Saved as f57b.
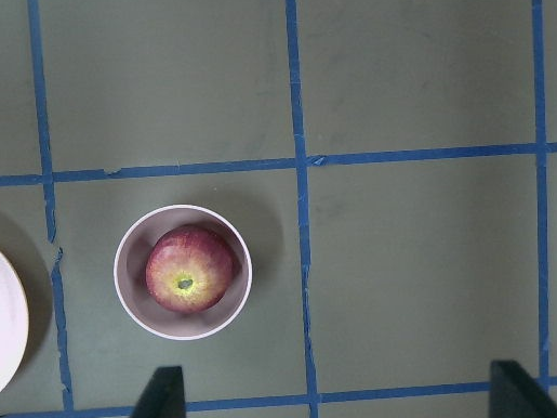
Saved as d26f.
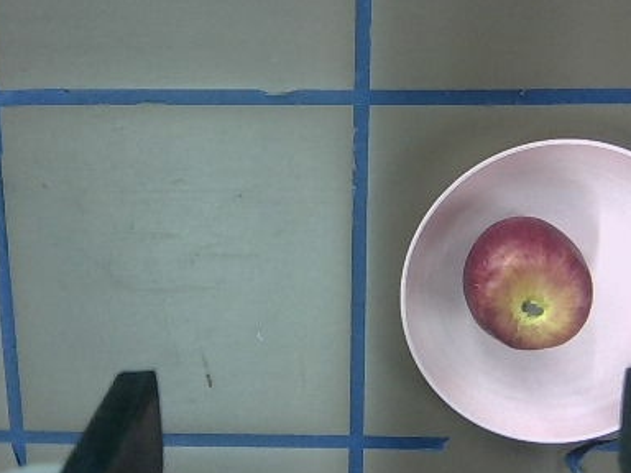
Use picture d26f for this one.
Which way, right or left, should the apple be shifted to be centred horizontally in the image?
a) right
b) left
b)
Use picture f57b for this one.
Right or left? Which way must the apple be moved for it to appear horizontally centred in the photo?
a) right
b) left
a)
